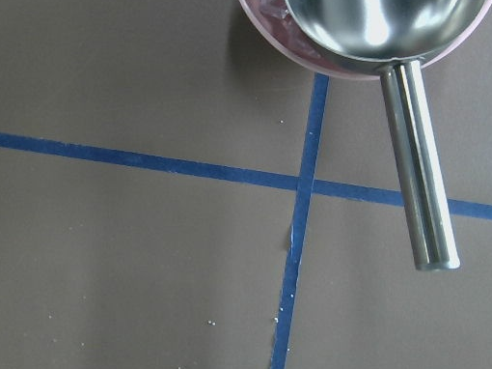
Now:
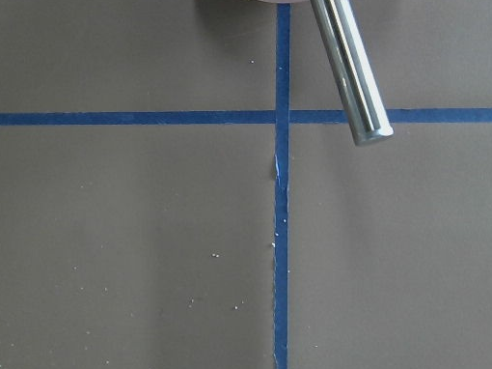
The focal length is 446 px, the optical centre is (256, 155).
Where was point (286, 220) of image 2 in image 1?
[293, 295]
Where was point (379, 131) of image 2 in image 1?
[447, 264]
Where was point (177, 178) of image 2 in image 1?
[181, 234]
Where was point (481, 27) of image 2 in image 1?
out of view
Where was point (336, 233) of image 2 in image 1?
[343, 315]
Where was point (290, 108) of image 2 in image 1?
[315, 177]
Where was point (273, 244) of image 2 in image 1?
[276, 319]
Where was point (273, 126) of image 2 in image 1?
[294, 193]
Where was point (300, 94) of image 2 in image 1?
[327, 164]
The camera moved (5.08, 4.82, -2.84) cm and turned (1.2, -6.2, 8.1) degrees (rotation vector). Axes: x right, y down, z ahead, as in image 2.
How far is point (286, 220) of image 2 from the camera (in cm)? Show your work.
In image 1: (293, 295)
Lens distortion: small
Corrected for the turn = (293, 295) rotated by (-1.2, 6.2, -8.1) degrees = (363, 298)
Parallax in y = 298 - 220 = 78 px
Pixels from centre = 298 - 155 = 143 px
Depth = (focal length * move down - pixels from centre * move ahead) / parallax = (446 * 4.82 - 143 * (-2.84)) / 78 = (2149.72 - (-406.12)) / 78 = 2555.84 / 78 = 32.8 cm
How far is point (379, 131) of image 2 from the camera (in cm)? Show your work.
In image 1: (447, 264)
Lens distortion: small
Corrected for the turn = (447, 264) rotated by (-1.2, 6.2, -8.1) degrees = (523, 247)
Parallax in x = 523 - 379 = 144 px
Pixels from centre = 523 - 256 = 267 px
Depth = (focal length * move right - pixels from centre * move ahead) / parallax = (446 * 5.08 - 267 * (-2.84)) / 144 = (2265.68 - (-758.28)) / 144 = 3023.96 / 144 = 21.0 cm
